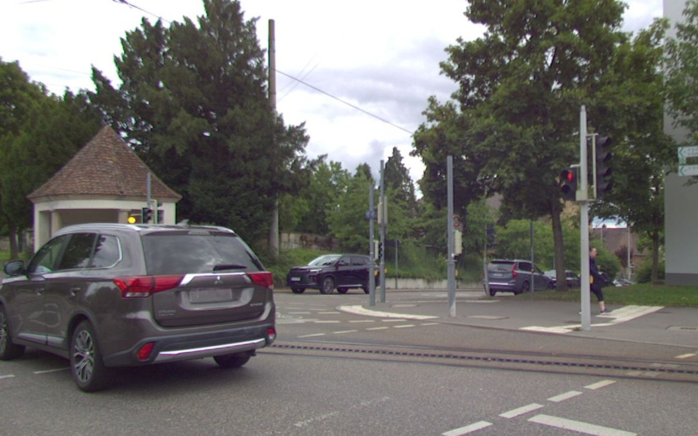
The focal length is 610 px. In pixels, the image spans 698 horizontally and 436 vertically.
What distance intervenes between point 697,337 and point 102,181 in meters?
21.5

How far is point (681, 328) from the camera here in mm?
11606

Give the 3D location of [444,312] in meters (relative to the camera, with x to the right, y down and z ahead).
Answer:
(2.40, 2.29, 14.83)

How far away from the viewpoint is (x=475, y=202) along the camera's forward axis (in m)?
20.7

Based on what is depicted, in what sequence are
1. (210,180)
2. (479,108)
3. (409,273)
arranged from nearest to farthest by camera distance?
1. (479,108)
2. (210,180)
3. (409,273)

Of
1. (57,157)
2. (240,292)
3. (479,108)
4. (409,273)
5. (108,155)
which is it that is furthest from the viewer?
(409,273)

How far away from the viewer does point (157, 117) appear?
84.1ft

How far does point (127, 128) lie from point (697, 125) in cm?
2309

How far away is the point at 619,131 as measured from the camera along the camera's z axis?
15.0 metres

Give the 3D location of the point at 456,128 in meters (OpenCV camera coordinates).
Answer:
(3.25, -2.60, 17.86)

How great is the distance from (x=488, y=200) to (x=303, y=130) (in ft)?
32.3

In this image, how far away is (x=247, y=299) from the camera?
5.54 m

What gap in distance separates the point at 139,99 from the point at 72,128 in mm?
2936

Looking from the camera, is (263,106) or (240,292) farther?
(263,106)

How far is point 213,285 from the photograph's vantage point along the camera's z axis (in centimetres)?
535

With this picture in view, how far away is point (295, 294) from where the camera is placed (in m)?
5.84

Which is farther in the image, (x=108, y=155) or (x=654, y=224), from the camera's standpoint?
(x=654, y=224)

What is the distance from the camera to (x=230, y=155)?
25411 mm

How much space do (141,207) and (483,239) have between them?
964 inches

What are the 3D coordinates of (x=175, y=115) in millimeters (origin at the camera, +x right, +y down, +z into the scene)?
(-7010, -4071, 25956)

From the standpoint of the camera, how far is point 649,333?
10.2m

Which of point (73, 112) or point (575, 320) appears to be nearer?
point (575, 320)

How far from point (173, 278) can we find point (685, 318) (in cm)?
1209
